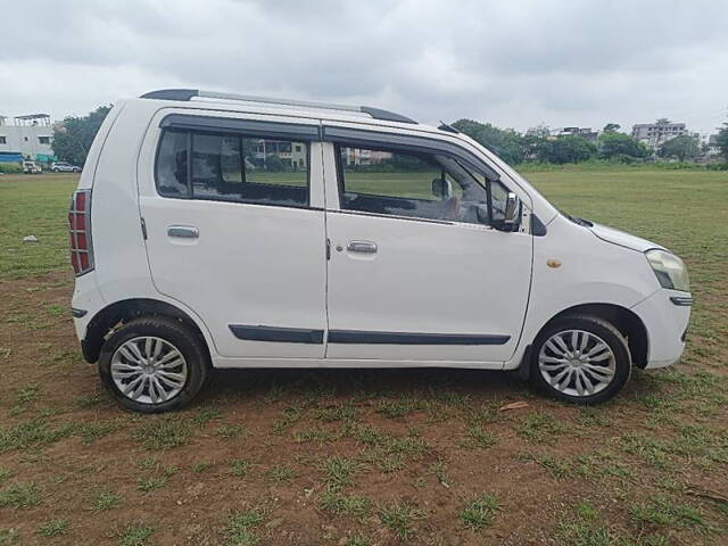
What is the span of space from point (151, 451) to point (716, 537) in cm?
294

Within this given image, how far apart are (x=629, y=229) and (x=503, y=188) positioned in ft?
32.4

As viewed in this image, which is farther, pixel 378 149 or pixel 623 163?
pixel 623 163

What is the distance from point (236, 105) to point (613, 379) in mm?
3150

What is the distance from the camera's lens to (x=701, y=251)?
8586mm

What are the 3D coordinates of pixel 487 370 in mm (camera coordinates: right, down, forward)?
(952, 751, 3641)

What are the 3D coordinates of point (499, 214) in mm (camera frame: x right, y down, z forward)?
(897, -387, 3113)

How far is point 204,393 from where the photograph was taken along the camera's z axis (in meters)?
3.47

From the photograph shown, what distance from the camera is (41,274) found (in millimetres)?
6773

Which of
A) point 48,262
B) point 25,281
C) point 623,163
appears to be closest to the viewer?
point 25,281

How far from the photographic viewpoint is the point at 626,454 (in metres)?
2.78

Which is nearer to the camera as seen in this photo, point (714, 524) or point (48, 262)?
point (714, 524)

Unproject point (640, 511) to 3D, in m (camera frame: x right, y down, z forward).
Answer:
(1.36, 1.17, 2.32)

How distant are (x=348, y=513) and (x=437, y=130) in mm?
2380

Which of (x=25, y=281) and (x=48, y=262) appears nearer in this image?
(x=25, y=281)

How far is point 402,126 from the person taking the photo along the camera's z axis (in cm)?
313

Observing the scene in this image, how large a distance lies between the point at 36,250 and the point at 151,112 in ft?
23.5

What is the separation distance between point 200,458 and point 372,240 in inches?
64.9

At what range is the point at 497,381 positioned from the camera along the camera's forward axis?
368 cm

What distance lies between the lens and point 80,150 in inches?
2724

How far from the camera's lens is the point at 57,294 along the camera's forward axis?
583cm

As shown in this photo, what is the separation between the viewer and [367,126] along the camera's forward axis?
3062 mm

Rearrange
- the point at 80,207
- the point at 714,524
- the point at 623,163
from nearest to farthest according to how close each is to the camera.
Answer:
the point at 714,524
the point at 80,207
the point at 623,163
